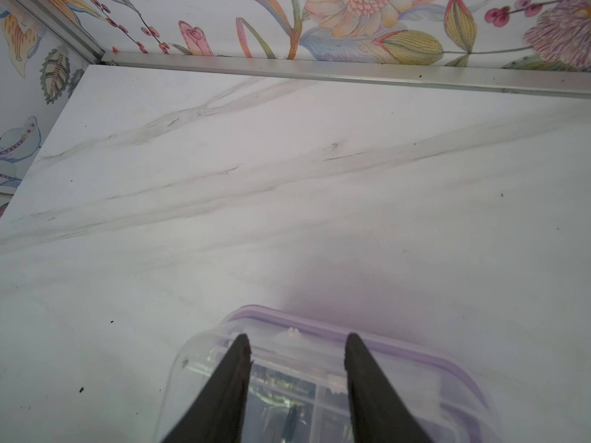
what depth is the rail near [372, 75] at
28.5 centimeters

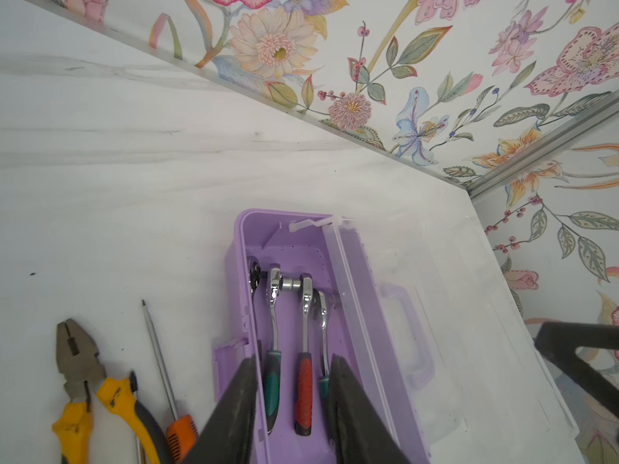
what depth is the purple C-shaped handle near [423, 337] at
40.0 centimeters

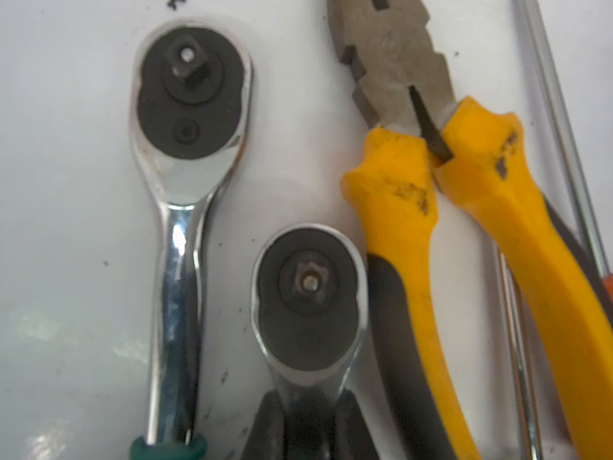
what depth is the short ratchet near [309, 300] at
8.9 centimeters

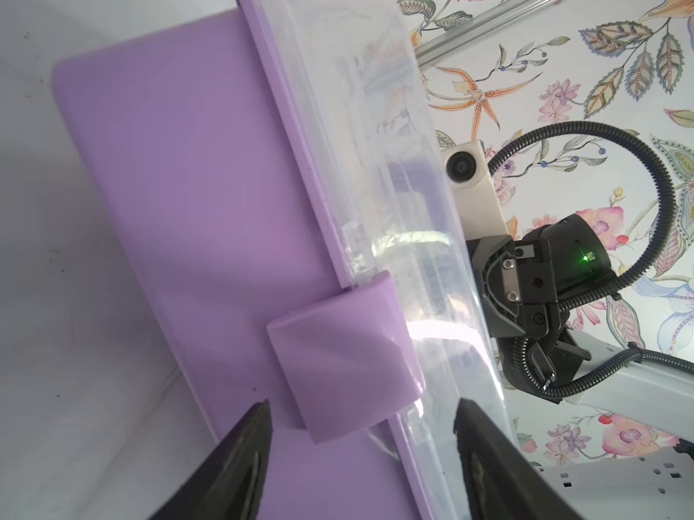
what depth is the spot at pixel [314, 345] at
10.7 centimeters

